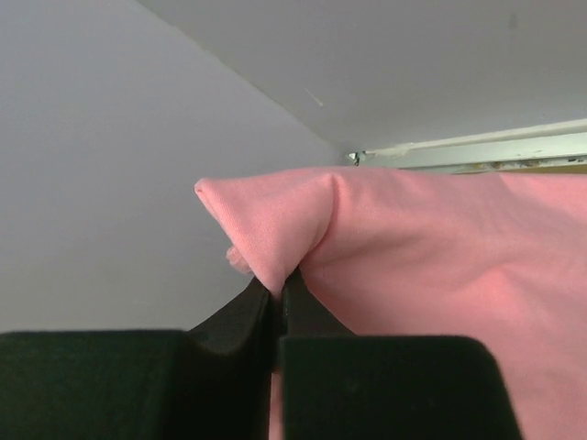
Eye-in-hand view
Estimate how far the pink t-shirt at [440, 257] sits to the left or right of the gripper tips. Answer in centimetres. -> 8.4 to the right
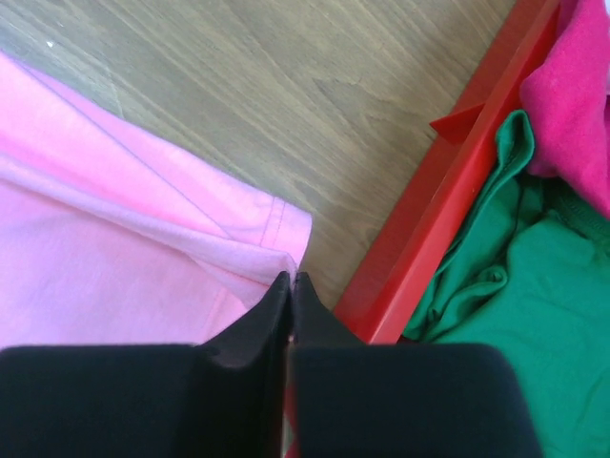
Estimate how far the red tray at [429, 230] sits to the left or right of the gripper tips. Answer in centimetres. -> 6.2 to the right
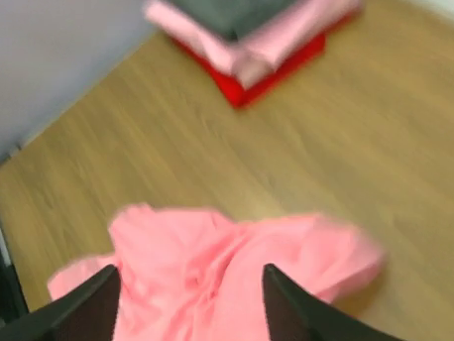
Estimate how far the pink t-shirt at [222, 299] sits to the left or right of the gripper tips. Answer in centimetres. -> 2.7 to the right
